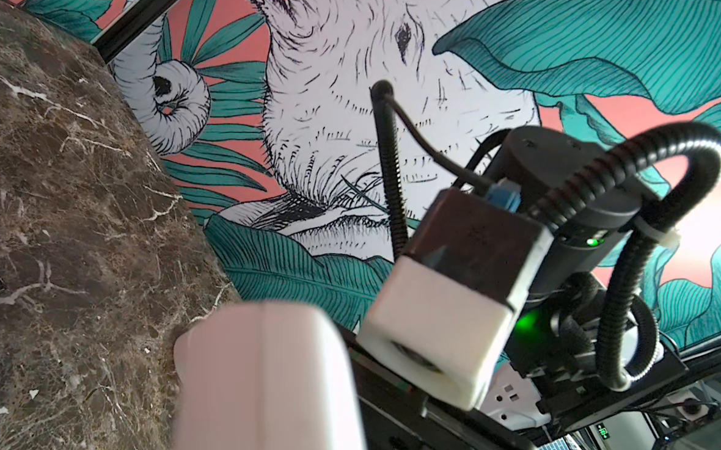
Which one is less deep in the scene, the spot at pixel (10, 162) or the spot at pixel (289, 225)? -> spot at pixel (10, 162)
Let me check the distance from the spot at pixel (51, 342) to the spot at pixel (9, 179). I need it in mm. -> 167
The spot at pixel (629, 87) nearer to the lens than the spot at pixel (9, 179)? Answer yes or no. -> No.
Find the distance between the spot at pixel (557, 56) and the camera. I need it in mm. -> 772
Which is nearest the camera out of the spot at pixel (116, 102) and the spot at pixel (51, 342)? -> spot at pixel (51, 342)
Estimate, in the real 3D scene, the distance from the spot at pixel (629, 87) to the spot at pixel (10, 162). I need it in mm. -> 883
